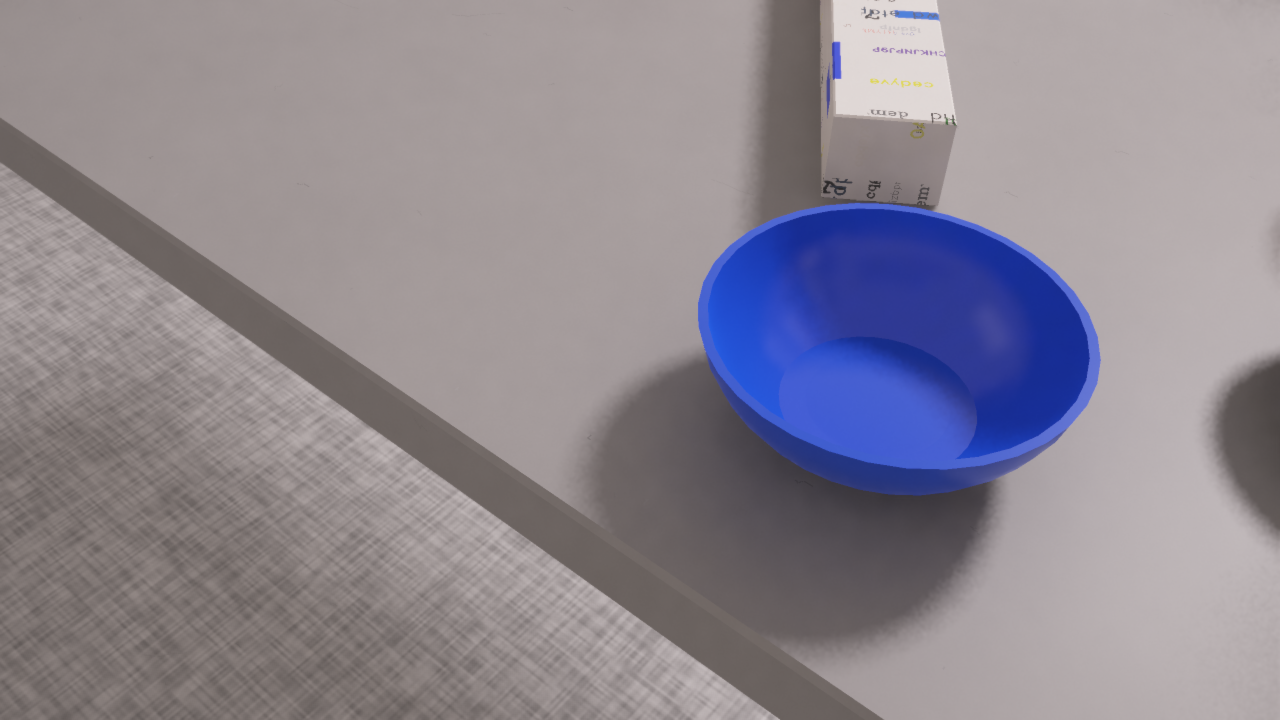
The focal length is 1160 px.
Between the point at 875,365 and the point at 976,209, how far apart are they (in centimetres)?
10.6

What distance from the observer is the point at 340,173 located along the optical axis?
45.7 cm

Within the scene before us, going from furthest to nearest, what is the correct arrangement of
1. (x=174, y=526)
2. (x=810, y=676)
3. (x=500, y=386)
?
1. (x=174, y=526)
2. (x=500, y=386)
3. (x=810, y=676)

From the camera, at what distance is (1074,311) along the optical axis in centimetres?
34.6

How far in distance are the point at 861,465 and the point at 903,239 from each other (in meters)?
0.110

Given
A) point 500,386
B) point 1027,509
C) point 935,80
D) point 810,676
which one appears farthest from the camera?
point 935,80

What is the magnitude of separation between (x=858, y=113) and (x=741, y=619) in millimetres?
204

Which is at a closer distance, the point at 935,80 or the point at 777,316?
the point at 777,316

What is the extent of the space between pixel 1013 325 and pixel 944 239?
0.118 ft

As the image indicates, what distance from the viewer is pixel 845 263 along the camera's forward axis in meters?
0.387

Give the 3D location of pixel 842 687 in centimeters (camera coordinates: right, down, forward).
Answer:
(5.1, 8.3, 29.6)

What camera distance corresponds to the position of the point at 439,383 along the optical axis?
1.225 feet

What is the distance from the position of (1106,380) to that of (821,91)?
0.189 meters

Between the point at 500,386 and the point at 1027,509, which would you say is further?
the point at 500,386

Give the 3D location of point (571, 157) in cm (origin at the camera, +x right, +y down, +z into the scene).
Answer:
(-2.8, -8.1, 46.8)

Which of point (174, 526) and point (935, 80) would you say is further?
point (174, 526)

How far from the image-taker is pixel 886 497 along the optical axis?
342 millimetres

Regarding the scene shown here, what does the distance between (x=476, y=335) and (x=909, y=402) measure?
0.143 meters

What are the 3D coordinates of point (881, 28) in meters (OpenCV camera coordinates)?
(0.098, -0.135, 0.473)

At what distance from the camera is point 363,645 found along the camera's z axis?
1.189 metres

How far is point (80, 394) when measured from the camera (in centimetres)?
144.2

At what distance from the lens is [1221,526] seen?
13.22 inches

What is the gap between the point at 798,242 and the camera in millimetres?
380
